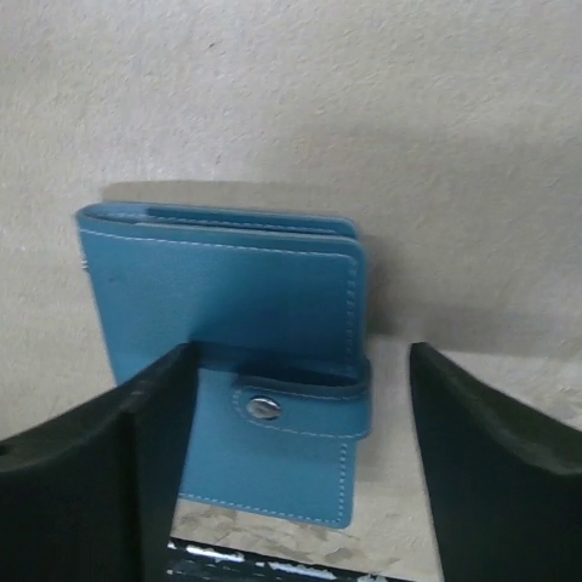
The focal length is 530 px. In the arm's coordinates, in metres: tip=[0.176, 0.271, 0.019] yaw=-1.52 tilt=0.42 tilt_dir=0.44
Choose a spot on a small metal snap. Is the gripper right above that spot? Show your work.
Small metal snap: at (264, 409)
Where the gripper would land: (302, 353)
Offset right in the picture ≈ -0.009 m
Offset up in the picture ≈ -0.013 m
Picture right, in the arm's axes = (cos(yaw), sin(yaw)) = (cos(-1.52), sin(-1.52)) = (0.051, -0.999)
Picture up, in the arm's axes = (-sin(yaw), cos(yaw)) = (0.999, 0.051)
Move = offset right × picture right + offset up × picture up = -0.009 × (0.051, -0.999) + (-0.013) × (0.999, 0.051) = (-0.013, 0.008) m
Goal = tip + move = (0.176, 0.271) + (-0.013, 0.008) = (0.163, 0.279) m
Length of the move = √((-0.013)² + 0.008²) = 0.015 m
Lined up (within 0.02 m)? 0.015 < 0.02, so yes
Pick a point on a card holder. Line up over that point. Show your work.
Card holder: at (239, 281)
Where the gripper would land: (302, 353)
Offset right in the picture ≈ -0.015 m
Offset up in the picture ≈ 0.025 m
Picture right, in the arm's axes = (cos(yaw), sin(yaw)) = (cos(-1.52), sin(-1.52)) = (0.051, -0.999)
Picture up, in the arm's axes = (-sin(yaw), cos(yaw)) = (0.999, 0.051)
Move = offset right × picture right + offset up × picture up = -0.015 × (0.051, -0.999) + 0.025 × (0.999, 0.051) = (0.024, 0.016) m
Goal = tip + move = (0.176, 0.271) + (0.024, 0.016) = (0.200, 0.287) m
Length of the move = √(0.024² + 0.016²) = 0.029 m
Lined up before the move (within 0.02 m)? 0.029 ≥ 0.02, so no
